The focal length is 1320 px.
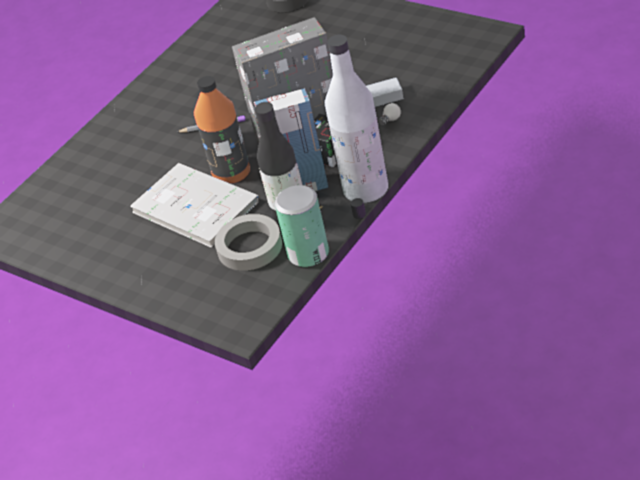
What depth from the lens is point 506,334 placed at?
300.7 cm

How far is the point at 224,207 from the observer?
222.4cm

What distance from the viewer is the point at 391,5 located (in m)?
2.606

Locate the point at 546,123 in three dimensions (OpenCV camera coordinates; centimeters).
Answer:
(60.3, -31.0, 352.3)

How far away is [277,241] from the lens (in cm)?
213.0

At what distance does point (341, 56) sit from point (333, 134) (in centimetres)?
14.9

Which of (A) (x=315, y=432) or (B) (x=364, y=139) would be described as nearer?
(B) (x=364, y=139)

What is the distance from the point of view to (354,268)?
324.5 centimetres

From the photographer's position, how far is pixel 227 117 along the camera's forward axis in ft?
7.232

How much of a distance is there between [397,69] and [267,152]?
46.9 cm

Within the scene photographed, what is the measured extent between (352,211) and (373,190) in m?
0.052

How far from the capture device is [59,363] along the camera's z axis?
3179mm

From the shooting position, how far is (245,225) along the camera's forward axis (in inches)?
85.88

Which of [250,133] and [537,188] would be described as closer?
[250,133]

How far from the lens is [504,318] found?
3043 millimetres

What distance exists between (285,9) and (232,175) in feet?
1.672

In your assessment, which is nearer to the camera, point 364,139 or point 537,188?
point 364,139

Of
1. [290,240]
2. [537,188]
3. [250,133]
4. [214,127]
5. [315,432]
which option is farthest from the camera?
[537,188]

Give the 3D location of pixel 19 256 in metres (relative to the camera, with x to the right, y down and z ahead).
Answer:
(-0.510, 0.028, 2.244)

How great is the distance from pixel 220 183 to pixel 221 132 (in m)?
0.101

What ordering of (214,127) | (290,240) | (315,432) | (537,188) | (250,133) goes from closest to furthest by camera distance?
(290,240)
(214,127)
(250,133)
(315,432)
(537,188)

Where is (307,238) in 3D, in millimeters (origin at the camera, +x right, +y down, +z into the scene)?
(-19, -2, 2061)

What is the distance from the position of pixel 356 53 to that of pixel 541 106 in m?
1.194
